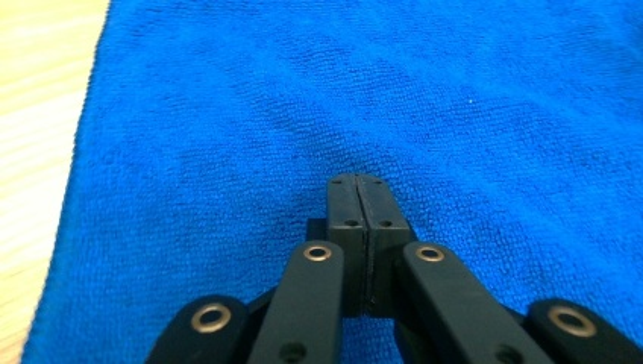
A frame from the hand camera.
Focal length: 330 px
> Is the spot at pixel [452, 203] less than 16 centimeters away from where the picture was taken?
(1) No
(2) Yes
2
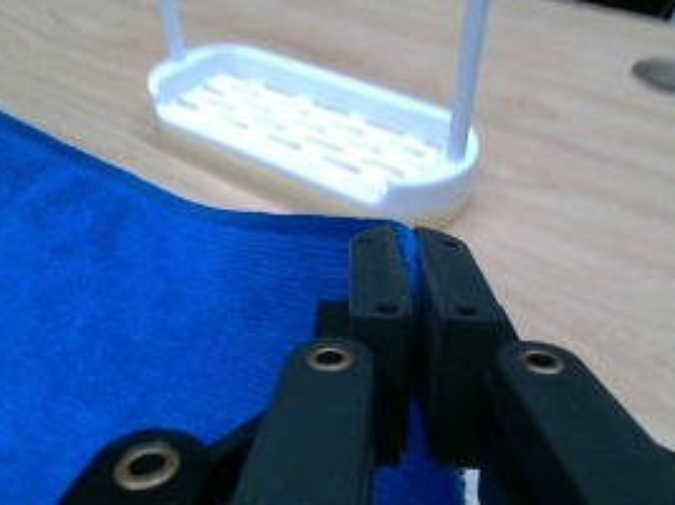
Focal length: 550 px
> Is the blue cloth @ [39, 294] less than 50 centimeters away from where the picture was taken?
(1) Yes
(2) No
1
